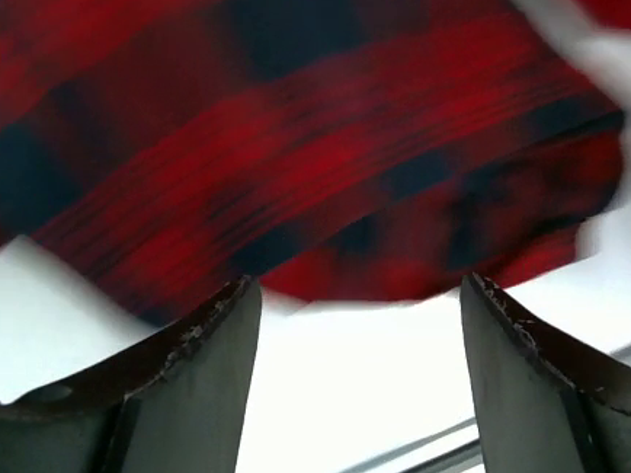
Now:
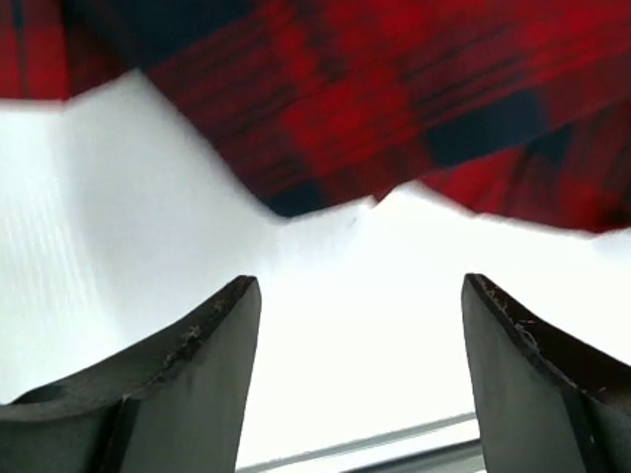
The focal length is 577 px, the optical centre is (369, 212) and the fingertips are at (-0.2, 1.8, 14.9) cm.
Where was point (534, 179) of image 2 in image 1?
[353, 267]
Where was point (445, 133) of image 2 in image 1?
[254, 248]
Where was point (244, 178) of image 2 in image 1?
[120, 301]
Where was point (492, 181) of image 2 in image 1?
[315, 275]
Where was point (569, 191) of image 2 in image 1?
[388, 270]
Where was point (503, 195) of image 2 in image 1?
[331, 284]
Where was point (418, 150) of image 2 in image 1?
[238, 263]
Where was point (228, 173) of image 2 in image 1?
[102, 304]
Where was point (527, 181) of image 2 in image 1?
[348, 270]
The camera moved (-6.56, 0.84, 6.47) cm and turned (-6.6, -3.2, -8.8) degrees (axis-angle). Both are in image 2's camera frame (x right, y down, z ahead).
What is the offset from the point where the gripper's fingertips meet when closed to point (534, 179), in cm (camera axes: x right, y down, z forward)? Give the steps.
Match in image 1: (353, 267)
Lens distortion: small
Corrected for the turn = (353, 267) rotated by (6.6, 3.2, 8.8) degrees = (382, 200)
Shift in x = 382 - 534 = -152 px
Pixels from centre = 382 - 369 = 13 px
Depth = (focal length · move right - pixels from centre · move ahead) / shift = (577 · (-6.56) - 13 · 6.47) / (-152) = (-3785.12 - 84.11) / (-152) = -3869.23 / (-152) = 25.5 cm
Right of the camera = (x - centre x) · depth / focal length = (534 - 369) · 25.5 / 577 = 7.3 cm
Down from the camera = (y - centre y) · depth / focal length = (179 - 212) · 25.5 / 577 = -1.5 cm
From the fingertips = (right, down, depth) - fingertips = (7.3, -1.5, 25.5) - (-0.2, 1.8, 14.9) = (7.5, -3.3, 10.6) cm
If I closed now, would that point be between the fingertips? no
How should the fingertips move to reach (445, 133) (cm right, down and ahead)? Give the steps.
Match in image 1: (254, 248)
Lens distortion: small
Corrected for the turn = (254, 248) rotated by (6.6, 3.2, 8.8) degrees = (288, 166)
Shift in x = 288 - 445 = -157 px
Pixels from centre = 288 - 369 = -81 px
Depth = (focal length · move right - pixels from centre · move ahead) / shift = (577 · (-6.56) - (-81) · 6.47) / (-157) = (-3785.12 - (-524.07)) / (-157) = -3261.05 / (-157) = 20.8 cm
Right of the camera = (x - centre x) · depth / focal length = (445 - 369) · 20.8 / 577 = 2.7 cm
Down from the camera = (y - centre y) · depth / focal length = (133 - 212) · 20.8 / 577 = -2.8 cm
From the fingertips = (right, down, depth) - fingertips = (2.7, -2.8, 20.8) - (-0.2, 1.8, 14.9) = (2.9, -4.6, 5.9) cm
If I closed now, would that point be between the fingertips? no
